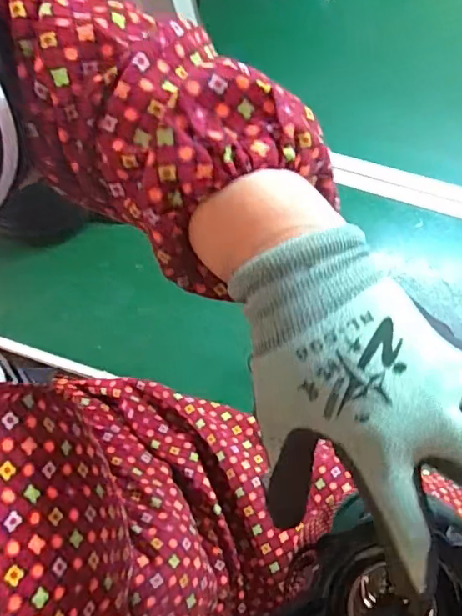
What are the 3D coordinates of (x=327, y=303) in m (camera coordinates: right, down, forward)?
(0.042, 0.000, 0.216)

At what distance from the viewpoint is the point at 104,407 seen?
463mm

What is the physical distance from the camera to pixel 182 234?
0.262 metres

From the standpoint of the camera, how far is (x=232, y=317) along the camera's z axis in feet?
2.099

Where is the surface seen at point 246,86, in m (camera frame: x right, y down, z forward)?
(0.011, -0.096, 0.247)

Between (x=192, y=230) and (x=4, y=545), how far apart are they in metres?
0.158

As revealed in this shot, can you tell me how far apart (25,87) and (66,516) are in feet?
0.676

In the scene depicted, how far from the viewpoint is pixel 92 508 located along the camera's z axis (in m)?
0.286

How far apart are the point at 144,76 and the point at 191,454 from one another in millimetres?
279

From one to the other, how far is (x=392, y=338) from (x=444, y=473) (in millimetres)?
58

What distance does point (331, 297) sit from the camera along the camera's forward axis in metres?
0.217

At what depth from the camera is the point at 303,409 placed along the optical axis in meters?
0.211

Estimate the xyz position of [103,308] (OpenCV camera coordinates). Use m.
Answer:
(-0.135, 0.007, 0.662)

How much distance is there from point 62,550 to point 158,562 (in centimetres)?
10.4

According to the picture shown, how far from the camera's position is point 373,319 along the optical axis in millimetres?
212

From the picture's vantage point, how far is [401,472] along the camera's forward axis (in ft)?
0.614

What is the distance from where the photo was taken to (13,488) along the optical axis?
10.10 inches
